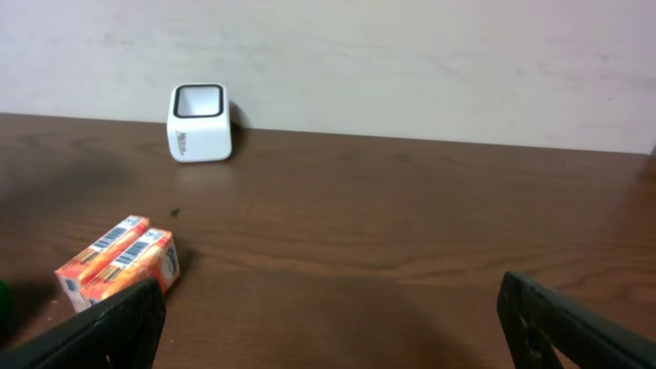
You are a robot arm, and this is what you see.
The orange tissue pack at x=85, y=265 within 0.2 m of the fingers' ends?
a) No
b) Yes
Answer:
a
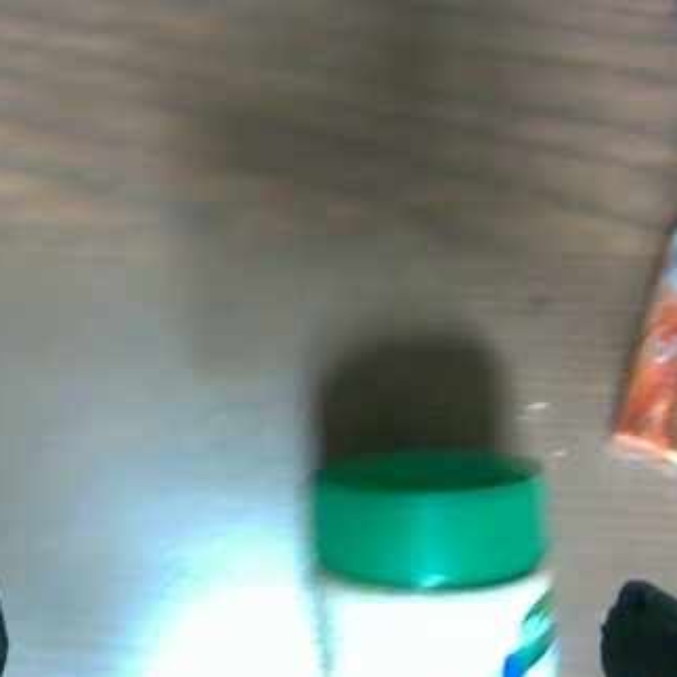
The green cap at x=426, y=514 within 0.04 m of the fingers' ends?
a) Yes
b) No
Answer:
b
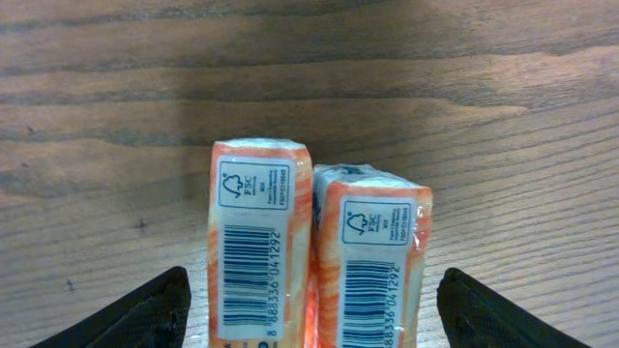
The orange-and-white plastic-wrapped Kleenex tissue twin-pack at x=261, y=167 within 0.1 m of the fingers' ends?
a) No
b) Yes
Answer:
b
